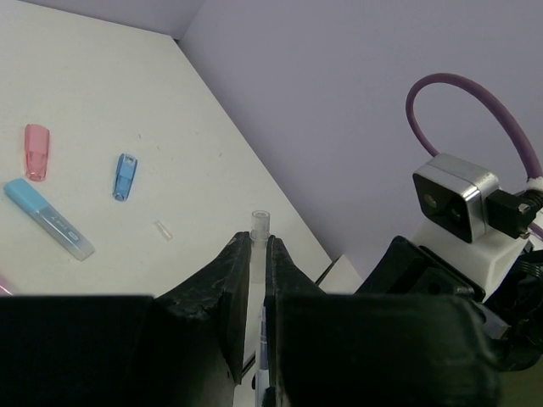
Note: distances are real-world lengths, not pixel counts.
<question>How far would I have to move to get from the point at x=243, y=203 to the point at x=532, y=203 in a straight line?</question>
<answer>21 inches</answer>
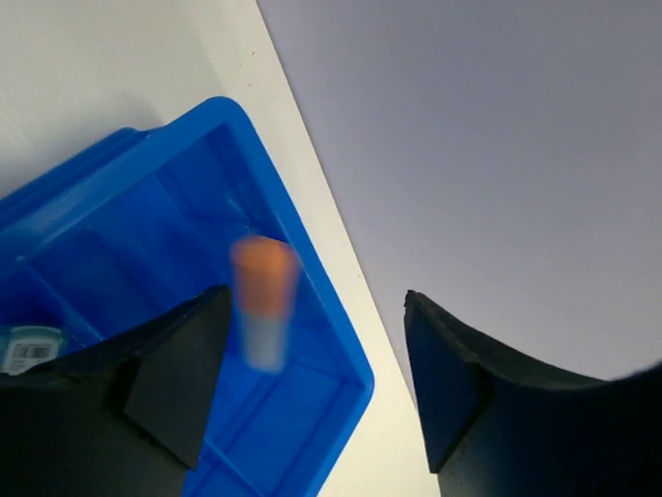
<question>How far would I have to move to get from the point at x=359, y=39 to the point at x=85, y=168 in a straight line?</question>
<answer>7 inches</answer>
